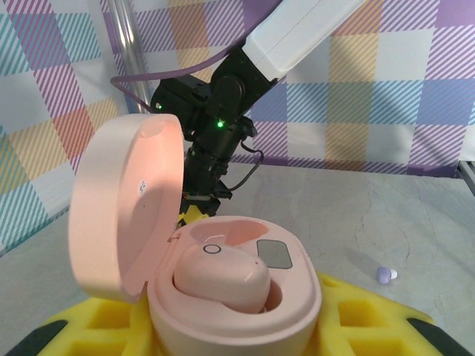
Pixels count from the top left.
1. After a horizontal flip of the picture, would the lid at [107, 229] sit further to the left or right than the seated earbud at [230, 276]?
Right.
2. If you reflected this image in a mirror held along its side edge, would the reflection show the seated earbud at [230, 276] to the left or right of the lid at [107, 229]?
Left.
